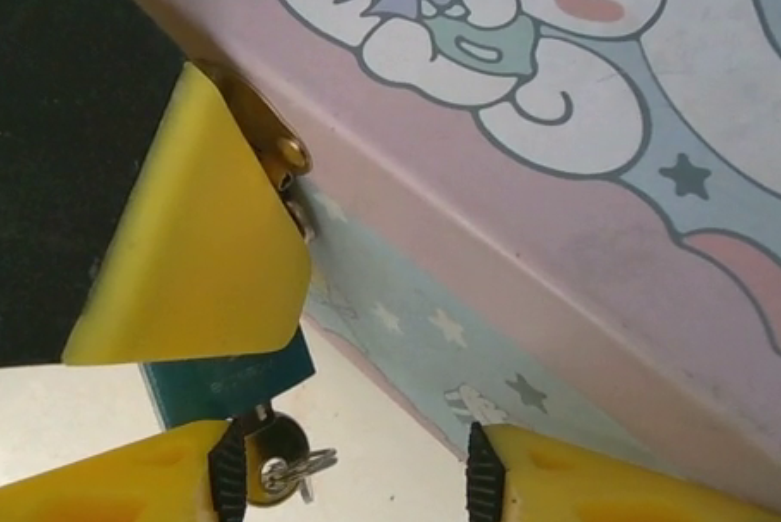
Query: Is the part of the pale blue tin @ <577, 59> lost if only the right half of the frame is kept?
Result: no
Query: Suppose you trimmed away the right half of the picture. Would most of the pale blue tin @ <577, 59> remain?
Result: no
